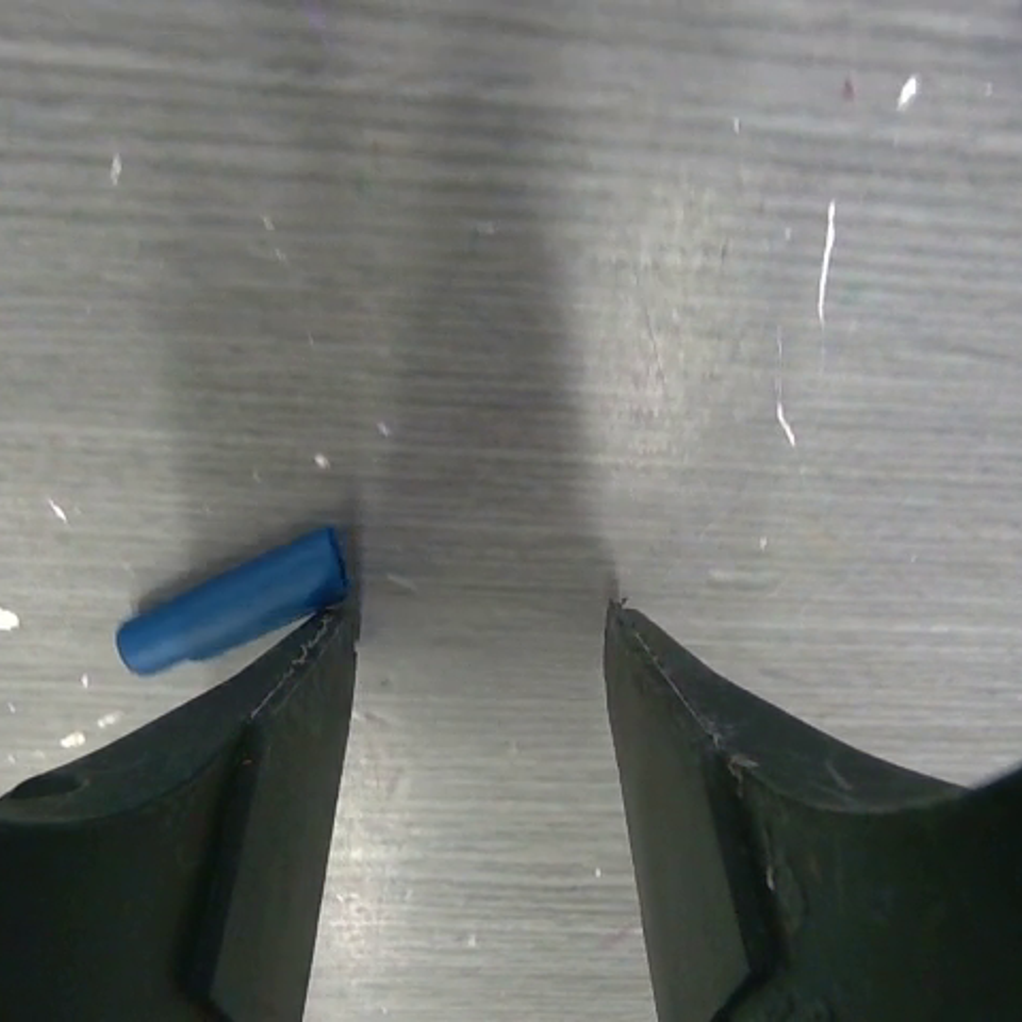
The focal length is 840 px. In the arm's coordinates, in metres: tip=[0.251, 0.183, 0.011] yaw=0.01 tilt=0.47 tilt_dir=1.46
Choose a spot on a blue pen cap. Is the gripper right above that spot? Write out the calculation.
Blue pen cap: at (294, 580)
Going straight down, the gripper lands at: (471, 613)
Gap right in the picture ≈ -0.030 m
Gap up in the picture ≈ 0.011 m
Picture right, in the arm's axes = (cos(yaw), sin(yaw)) = (cos(0.01), sin(0.01)) = (1.000, 0.010)
Picture up, in the arm's axes = (-sin(yaw), cos(yaw)) = (-0.010, 1.000)
Move = gap right · picture right + gap up · picture up = -0.030 · (1.000, 0.010) + 0.011 · (-0.010, 1.000) = (-0.030, 0.011) m
Target = tip + move = (0.251, 0.183) + (-0.030, 0.011) = (0.221, 0.194) m
Length of the move = √((-0.030)² + 0.011²) = 0.032 m
Lined up (within 0.02 m)? 0.032 ≥ 0.02, so no
